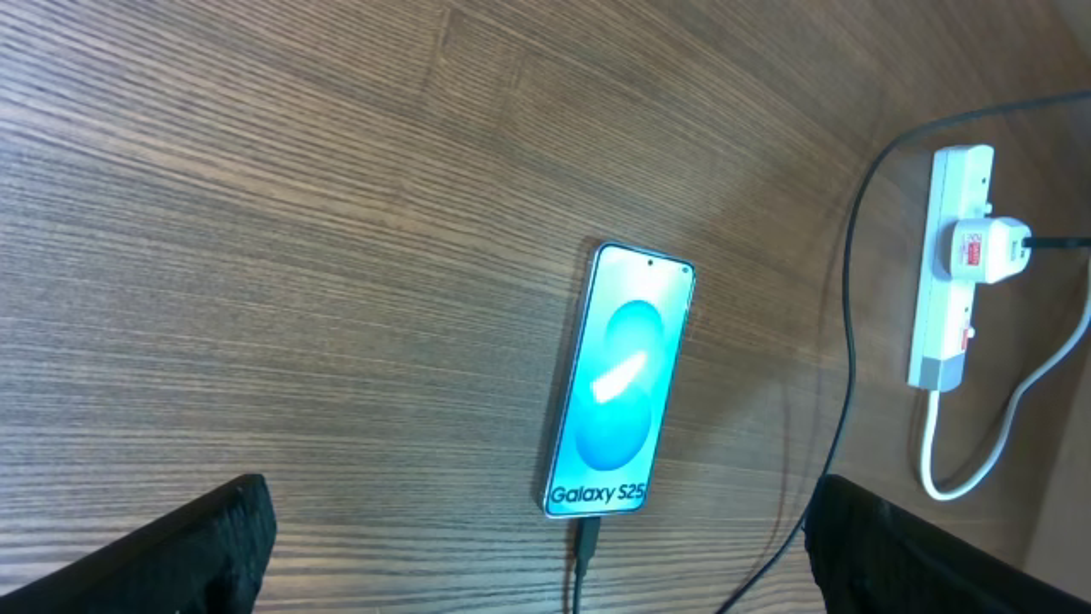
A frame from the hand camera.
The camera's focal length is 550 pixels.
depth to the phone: 29 centimetres
